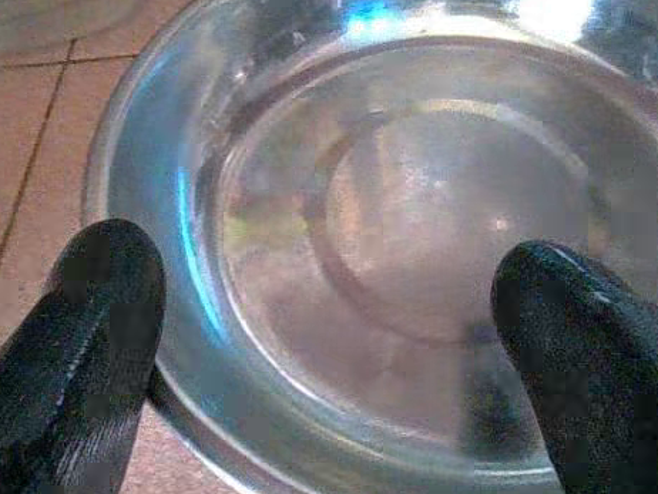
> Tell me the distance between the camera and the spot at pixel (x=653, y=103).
156 mm
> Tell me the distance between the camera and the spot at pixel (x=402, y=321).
131 mm
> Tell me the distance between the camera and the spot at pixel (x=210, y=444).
91 mm
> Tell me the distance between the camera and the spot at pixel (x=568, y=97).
162 mm
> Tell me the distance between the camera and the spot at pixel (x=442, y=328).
129 mm
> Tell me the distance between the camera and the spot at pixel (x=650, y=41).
155 mm
